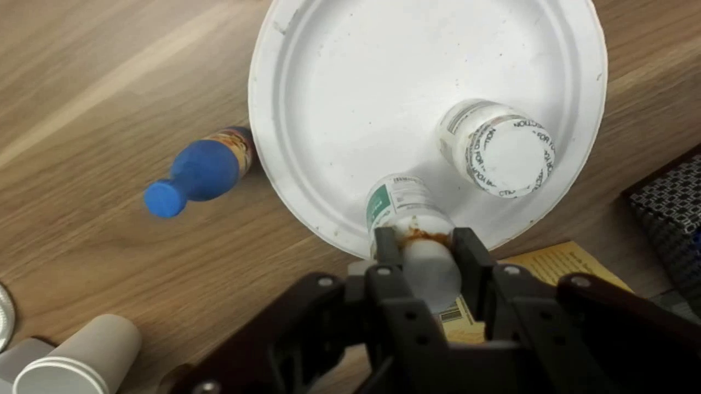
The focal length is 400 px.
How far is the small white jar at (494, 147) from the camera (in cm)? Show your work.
Real size ~ 4.0 cm
Opposite edges: (472, 183), (518, 111)
Size in pixels = sqrt((518 - 472)**2 + (183 - 111)**2) = 85 px
Depth = focal length * real size / size in pixels = 400 * 4.0 / 85 = 18.8 cm
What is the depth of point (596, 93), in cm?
24.1
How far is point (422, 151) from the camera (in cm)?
27.5
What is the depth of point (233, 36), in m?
0.26
